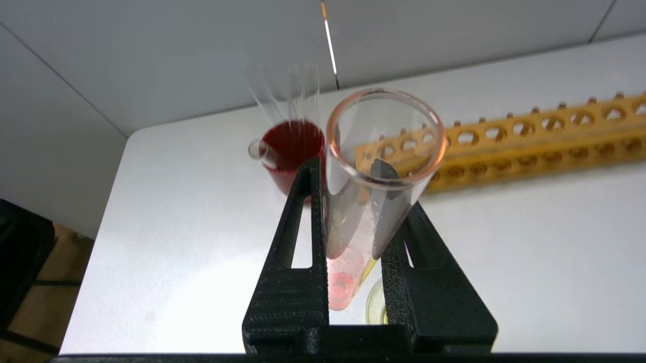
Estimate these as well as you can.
### In this picture, how far from the camera is the spot at pixel [56, 269] (m)? No need to be exact. Format: JSON
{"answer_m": 1.47}

### I want to know how far the spot at pixel [23, 127] is from the camera. (Unit: m) No need to be exact. Format: JSON
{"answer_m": 0.58}

### What's the distance to the spot at pixel [372, 56] from the camera position (m)? No need to be exact. Format: JSON
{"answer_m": 0.51}

### Work out how far the spot at pixel [335, 43] is from the camera's viewpoint. (Unit: m) No need to be exact. Format: JSON
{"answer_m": 0.48}

### What's the depth to the spot at pixel [184, 75] (m)? No need to be exact. Format: JSON
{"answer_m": 0.51}

### depth from camera for the spot at pixel [572, 37]
(Unit: m) No need to be exact. Format: JSON
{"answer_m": 0.50}

### Depth reading at the spot at pixel [282, 85] (m)? No need to be exact. Format: JSON
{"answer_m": 0.54}

